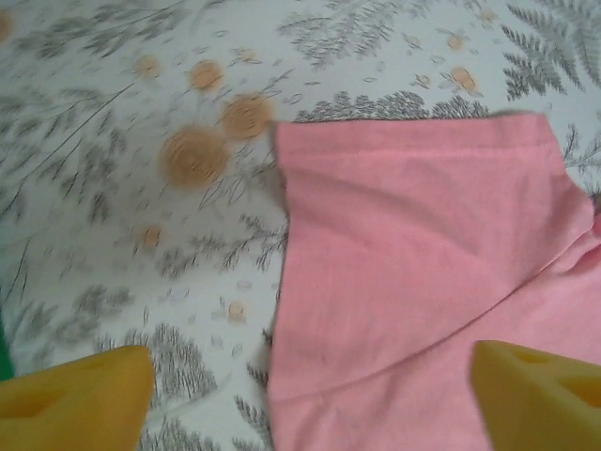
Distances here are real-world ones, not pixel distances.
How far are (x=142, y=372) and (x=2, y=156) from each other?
203mm

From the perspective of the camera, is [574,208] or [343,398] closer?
[343,398]

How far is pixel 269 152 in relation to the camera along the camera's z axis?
222 millimetres

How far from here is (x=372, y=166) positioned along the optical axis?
223mm

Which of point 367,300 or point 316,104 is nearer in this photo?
point 367,300

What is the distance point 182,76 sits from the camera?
23.0cm

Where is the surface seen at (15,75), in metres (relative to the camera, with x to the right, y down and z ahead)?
(-0.179, -0.094, 0.226)

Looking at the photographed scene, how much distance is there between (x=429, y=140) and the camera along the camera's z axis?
227 millimetres

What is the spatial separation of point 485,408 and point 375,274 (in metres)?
0.124

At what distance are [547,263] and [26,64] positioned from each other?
342 mm

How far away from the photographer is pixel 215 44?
0.235 metres

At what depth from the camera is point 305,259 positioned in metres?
0.211

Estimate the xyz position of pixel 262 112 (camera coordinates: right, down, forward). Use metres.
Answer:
(-0.026, -0.071, 0.227)

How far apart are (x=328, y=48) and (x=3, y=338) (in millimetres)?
254

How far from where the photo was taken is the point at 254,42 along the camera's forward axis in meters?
0.236

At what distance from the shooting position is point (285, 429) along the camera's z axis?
193mm

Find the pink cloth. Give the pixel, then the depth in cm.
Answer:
(422, 282), 21.1 cm
